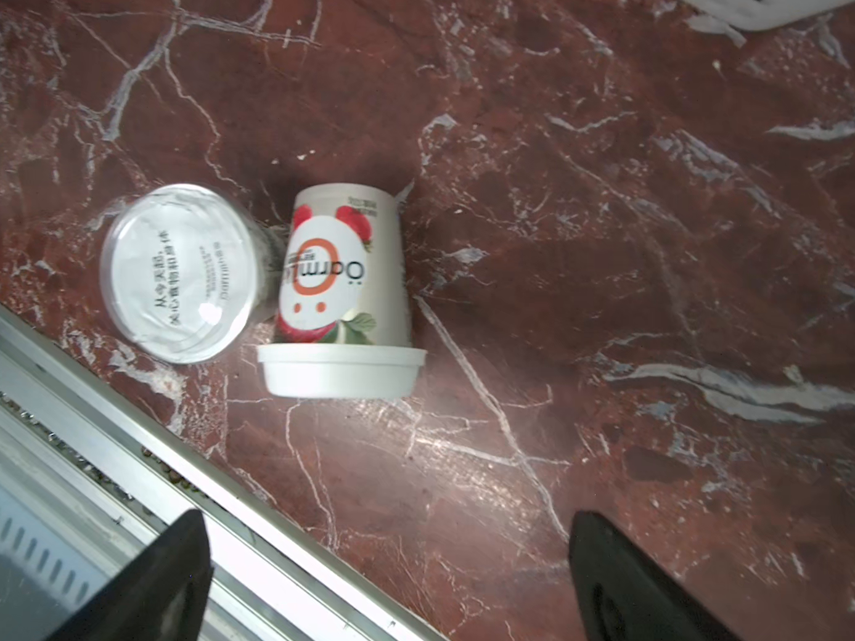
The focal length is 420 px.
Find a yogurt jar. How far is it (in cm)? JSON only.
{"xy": [188, 258], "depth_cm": 17.9}
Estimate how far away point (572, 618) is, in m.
0.21
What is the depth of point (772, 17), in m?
0.16
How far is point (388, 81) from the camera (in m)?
0.21
